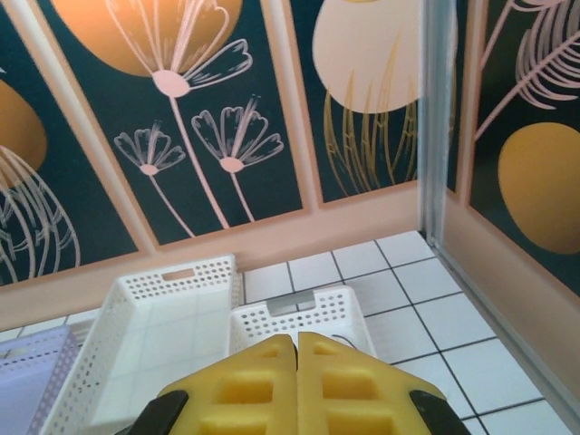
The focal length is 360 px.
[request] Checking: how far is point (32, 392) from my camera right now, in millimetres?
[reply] Roughly 627 mm.
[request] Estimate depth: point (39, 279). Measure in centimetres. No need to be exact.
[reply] Roughly 73 cm.
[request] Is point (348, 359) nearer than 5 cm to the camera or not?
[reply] No.
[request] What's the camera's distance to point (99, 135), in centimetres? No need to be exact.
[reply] Roughly 60 cm.
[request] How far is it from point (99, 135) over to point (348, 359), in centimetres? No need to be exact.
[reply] Roughly 65 cm.
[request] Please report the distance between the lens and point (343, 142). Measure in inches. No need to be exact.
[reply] Roughly 27 in.
